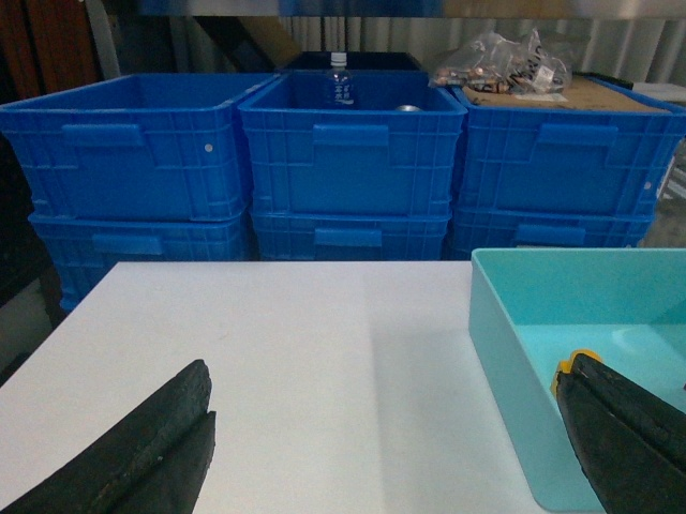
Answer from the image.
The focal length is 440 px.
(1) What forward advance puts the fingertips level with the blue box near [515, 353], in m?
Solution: It's 0.184 m.
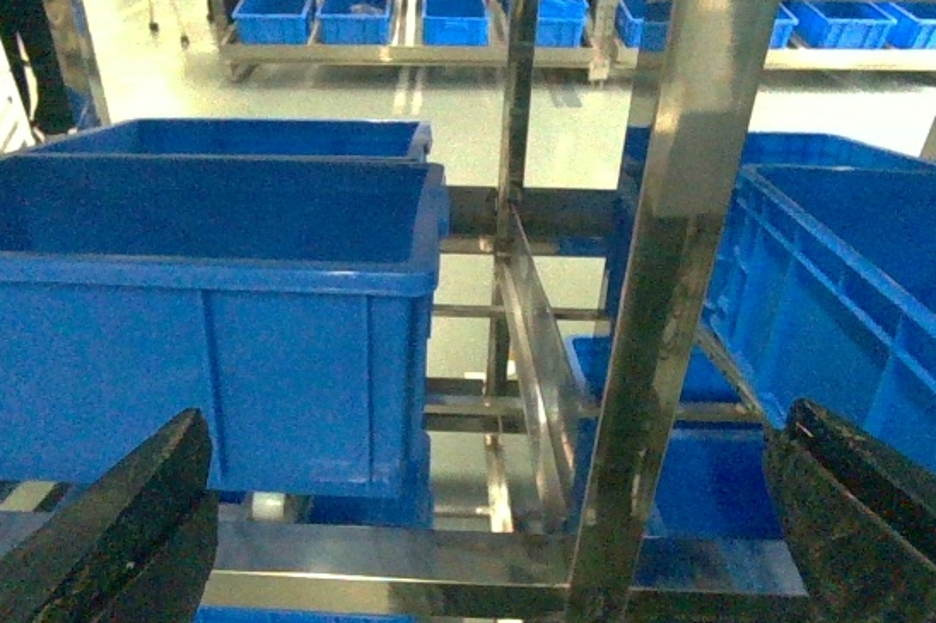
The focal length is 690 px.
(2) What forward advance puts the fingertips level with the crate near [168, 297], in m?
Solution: It's 0.272 m.
